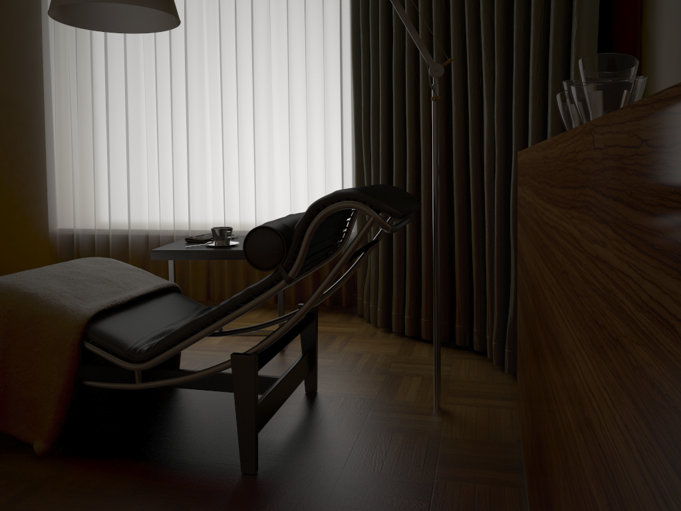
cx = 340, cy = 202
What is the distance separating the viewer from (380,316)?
3.07m

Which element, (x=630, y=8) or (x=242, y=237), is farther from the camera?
(x=242, y=237)

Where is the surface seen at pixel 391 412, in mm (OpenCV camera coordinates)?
(178, 735, 2054)

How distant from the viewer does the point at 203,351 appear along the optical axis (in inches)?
110

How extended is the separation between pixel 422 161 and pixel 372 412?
1.23m

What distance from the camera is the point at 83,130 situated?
3.83 metres

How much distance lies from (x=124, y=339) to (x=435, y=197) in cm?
111

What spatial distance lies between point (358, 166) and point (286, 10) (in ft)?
3.35

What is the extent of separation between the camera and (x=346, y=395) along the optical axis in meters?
2.22

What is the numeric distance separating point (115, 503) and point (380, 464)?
72 centimetres

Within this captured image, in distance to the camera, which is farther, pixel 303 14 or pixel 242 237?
pixel 303 14

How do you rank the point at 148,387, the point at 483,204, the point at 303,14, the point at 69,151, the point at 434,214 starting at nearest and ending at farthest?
the point at 148,387
the point at 434,214
the point at 483,204
the point at 303,14
the point at 69,151

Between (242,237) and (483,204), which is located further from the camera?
(242,237)

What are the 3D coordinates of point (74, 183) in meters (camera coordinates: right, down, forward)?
(-1.76, -0.13, 3.87)

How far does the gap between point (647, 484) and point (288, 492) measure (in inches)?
54.2

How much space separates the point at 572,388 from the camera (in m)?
0.67

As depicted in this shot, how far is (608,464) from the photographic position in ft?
1.57

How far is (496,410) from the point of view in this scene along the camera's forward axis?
6.76 feet

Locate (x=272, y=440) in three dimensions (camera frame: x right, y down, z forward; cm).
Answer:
(-22, 75, 186)

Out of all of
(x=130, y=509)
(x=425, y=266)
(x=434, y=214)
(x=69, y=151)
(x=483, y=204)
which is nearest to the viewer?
(x=130, y=509)

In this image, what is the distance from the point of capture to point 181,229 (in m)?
3.71

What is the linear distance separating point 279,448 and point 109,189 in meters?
2.51

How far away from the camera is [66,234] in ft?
12.8
